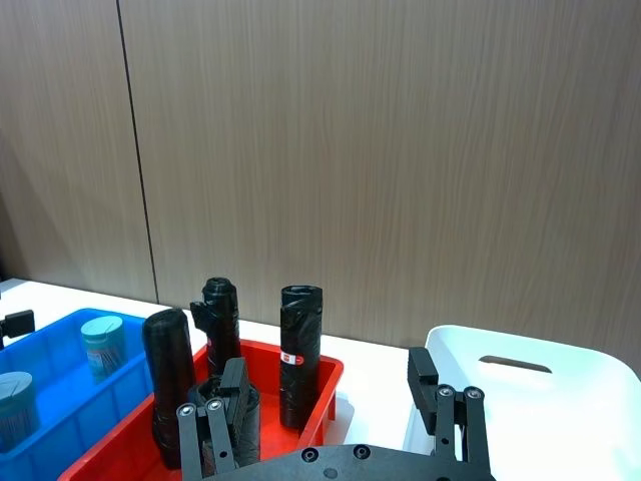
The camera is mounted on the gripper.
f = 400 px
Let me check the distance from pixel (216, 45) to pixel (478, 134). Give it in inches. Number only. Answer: 15.2
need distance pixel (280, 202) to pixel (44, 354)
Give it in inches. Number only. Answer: 15.0
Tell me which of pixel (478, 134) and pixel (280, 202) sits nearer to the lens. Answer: pixel (478, 134)
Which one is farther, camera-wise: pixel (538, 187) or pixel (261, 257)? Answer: pixel (261, 257)
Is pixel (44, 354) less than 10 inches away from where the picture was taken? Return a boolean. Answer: false
